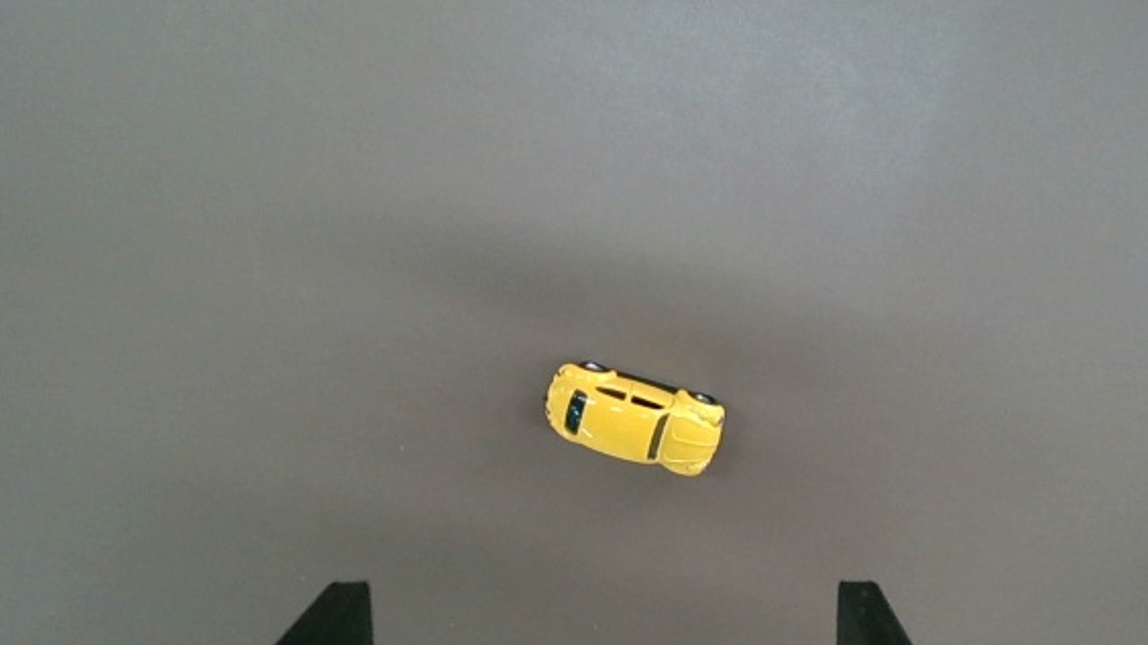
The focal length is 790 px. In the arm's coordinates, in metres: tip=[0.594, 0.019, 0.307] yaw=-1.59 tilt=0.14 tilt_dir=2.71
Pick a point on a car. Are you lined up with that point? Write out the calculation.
Car: at (636, 420)
Spot straight below the gripper: (669, 290)
Error right in the image ≈ -0.018 m
Error up in the image ≈ -0.067 m
Image right, in the arm's axes = (cos(yaw), sin(yaw)) = (cos(-1.59), sin(-1.59)) = (-0.019, -1.000)
Image up, in the arm's axes = (-sin(yaw), cos(yaw)) = (1.000, -0.019)
Move = error right · image right + error up · image up = -0.018 · (-0.019, -1.000) + (-0.067) · (1.000, -0.019) = (-0.067, 0.019) m
Goal = tip + move = (0.594, 0.019) + (-0.067, 0.019) = (0.527, 0.038) m
Distance to move = √((-0.067)² + 0.019²) = 0.070 m
Lined up (within 0.02 m)? 0.070 ≥ 0.02, so no
